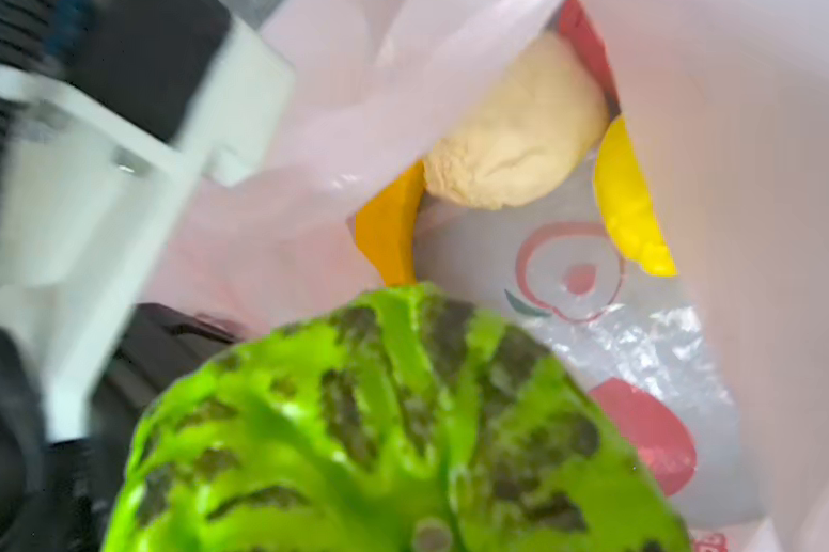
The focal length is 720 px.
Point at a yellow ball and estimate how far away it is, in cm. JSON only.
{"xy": [621, 188], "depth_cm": 27.8}
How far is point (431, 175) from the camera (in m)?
0.32
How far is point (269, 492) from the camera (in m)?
0.07
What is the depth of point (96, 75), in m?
0.14
